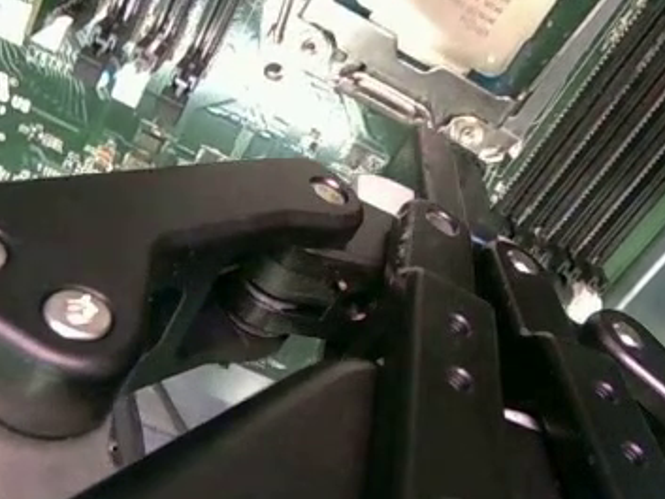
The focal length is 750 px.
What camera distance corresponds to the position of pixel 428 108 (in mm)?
193

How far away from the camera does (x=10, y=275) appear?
7.4 cm

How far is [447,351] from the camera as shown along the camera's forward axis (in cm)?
9.0

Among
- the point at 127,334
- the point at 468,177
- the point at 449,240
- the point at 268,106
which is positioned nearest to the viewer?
the point at 127,334

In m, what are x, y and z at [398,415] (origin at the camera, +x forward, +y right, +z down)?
(0.078, 0.007, 0.017)

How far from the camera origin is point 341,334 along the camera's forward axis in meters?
0.12

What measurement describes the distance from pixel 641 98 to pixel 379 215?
9.9 cm

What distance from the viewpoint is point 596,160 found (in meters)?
0.20

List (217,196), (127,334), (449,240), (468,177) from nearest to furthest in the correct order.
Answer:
1. (127,334)
2. (217,196)
3. (449,240)
4. (468,177)

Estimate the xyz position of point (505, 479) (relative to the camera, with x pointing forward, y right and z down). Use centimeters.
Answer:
(7.5, 1.7, 2.3)

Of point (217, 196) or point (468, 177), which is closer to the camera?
point (217, 196)

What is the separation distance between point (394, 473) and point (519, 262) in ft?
0.22

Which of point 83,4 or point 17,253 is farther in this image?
point 83,4

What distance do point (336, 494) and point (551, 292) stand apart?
0.07m

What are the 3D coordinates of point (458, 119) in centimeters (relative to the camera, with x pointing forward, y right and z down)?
(19.3, 3.3, -3.4)

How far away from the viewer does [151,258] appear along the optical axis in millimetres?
87

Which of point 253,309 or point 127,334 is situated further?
point 253,309

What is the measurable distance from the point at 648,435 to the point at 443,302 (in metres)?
0.03

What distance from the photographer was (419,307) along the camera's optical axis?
9.6cm

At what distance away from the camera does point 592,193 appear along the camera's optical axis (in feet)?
0.68

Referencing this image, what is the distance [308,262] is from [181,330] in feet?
0.07

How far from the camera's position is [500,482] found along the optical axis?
7.4cm

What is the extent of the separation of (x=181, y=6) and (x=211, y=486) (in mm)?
145
